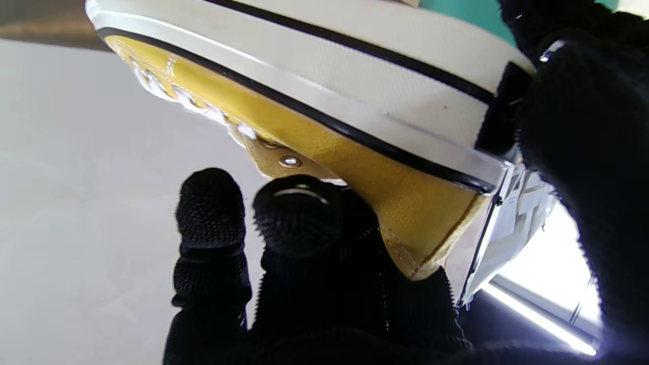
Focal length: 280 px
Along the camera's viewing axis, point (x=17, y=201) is 335 mm out.
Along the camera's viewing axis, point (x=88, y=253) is 397 mm out.
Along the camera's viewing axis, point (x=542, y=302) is 2229 mm out.
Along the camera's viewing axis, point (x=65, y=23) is 311 mm out.
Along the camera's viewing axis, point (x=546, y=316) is 2188 mm out.
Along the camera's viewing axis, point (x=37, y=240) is 358 mm out.
